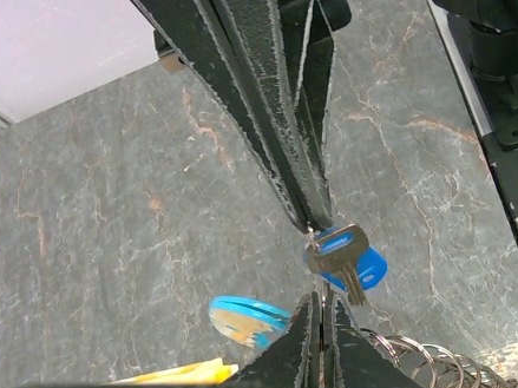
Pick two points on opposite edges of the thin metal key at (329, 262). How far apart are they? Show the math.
Real size ≈ 1.8 cm
Edge pixels: (307, 261), (357, 265)
Size in the image = √((357 − 307)² + (265 − 261)²) = 50 px
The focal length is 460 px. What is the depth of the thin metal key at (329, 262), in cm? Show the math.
Distance = focal length × real size ÷ size in the image = 460 × 1.8 ÷ 50 = 16.6 cm
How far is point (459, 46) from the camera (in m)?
0.486
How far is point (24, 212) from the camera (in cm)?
63.1
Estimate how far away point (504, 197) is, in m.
0.400
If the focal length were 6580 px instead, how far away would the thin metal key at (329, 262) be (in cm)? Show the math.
Distance = focal length × real size ÷ size in the image = 6580 × 1.8 ÷ 50 = 236.9 cm
